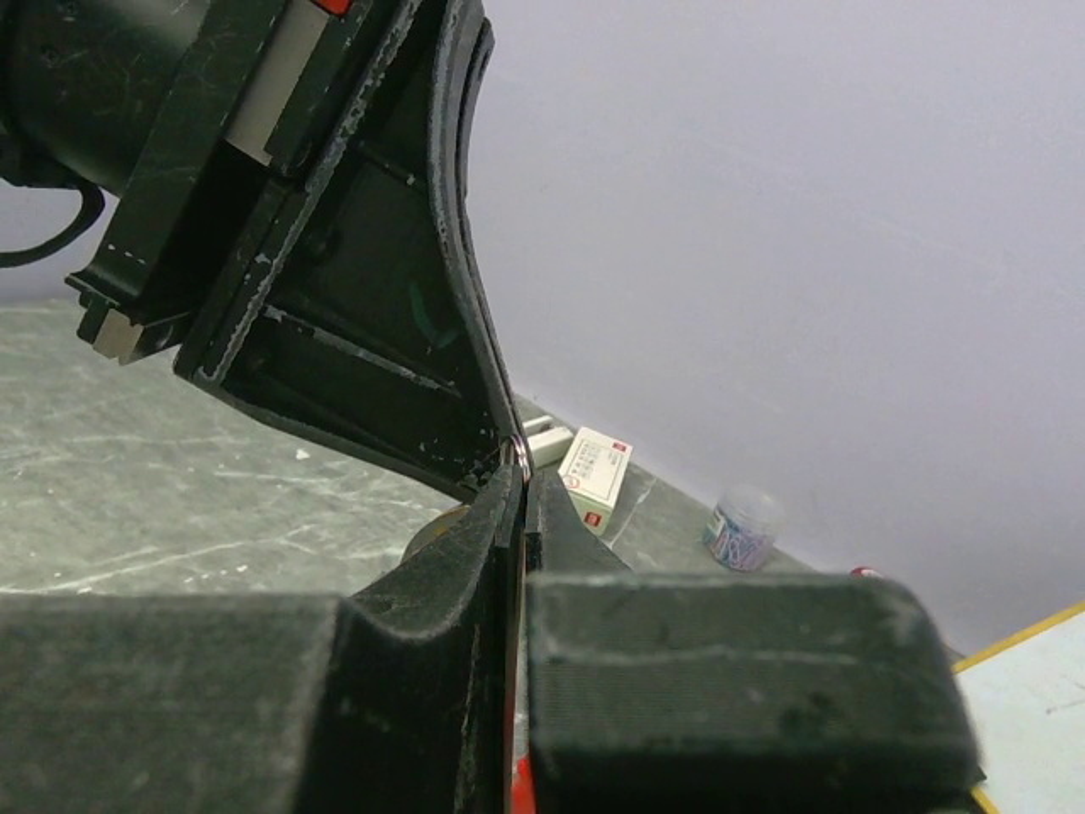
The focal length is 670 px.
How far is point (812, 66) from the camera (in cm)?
55.0
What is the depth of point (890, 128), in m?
0.53
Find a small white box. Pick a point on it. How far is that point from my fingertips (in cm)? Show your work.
Where the fingertips would meet: at (541, 477), depth ≈ 14.9 cm
Small white box: at (597, 458), depth ≈ 60.6 cm
Forward = object depth − fingertip depth = 60.6 − 14.9 = 45.7 cm
Right of the fingertips ≈ 4.2 cm
Down from the fingertips ≈ 3.4 cm
Total distance = √(forward² + right² + down²) = √(45.7² + 4.2² + 3.4²) = 46.0 cm
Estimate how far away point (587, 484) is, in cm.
56.9
